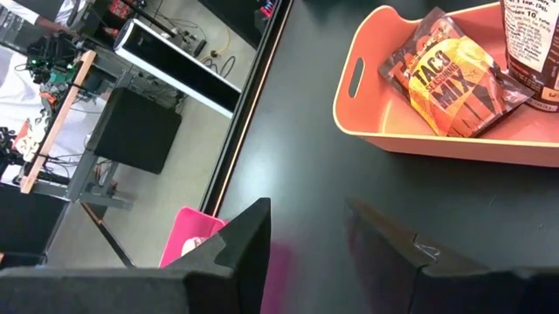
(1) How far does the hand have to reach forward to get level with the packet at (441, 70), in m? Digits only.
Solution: 0.184
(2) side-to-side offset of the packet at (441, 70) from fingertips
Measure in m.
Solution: right 0.141
